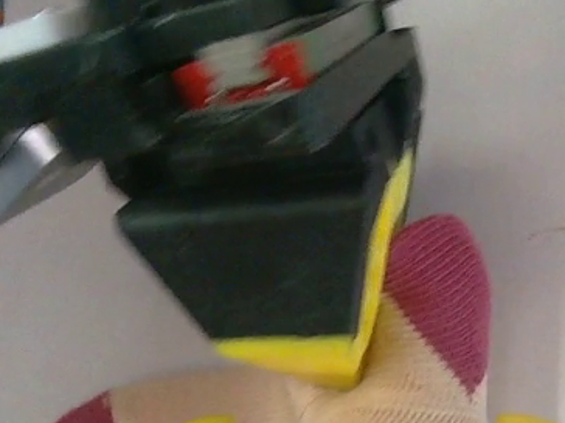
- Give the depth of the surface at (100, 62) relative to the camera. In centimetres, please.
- approx. 9.2 centimetres
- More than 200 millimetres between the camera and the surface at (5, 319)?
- yes
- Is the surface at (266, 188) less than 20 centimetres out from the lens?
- yes
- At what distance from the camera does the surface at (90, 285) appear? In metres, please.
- approx. 0.248 metres
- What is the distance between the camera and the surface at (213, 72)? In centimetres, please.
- approx. 9.0 centimetres
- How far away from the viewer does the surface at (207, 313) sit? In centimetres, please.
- approx. 13.5 centimetres
